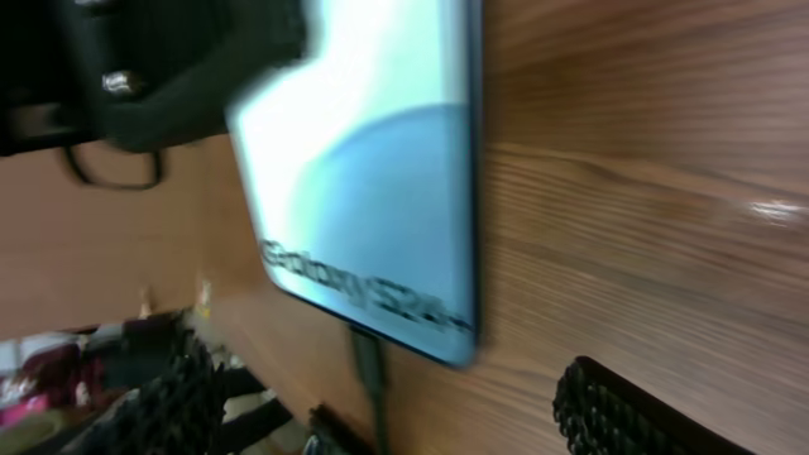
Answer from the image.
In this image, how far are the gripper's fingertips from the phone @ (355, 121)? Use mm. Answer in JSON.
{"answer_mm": 58}
